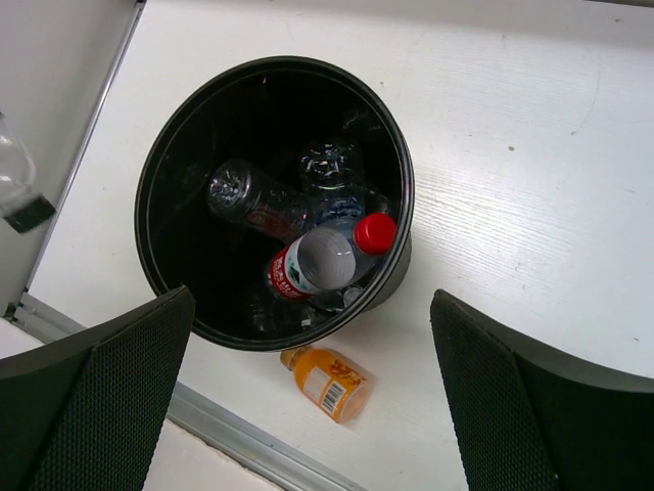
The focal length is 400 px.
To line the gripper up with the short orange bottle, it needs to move 0.7 cm right.
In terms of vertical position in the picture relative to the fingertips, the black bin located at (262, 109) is further up.
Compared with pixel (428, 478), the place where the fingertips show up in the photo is higher.
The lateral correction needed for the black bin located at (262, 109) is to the left.
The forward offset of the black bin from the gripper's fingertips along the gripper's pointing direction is 26.3 cm.
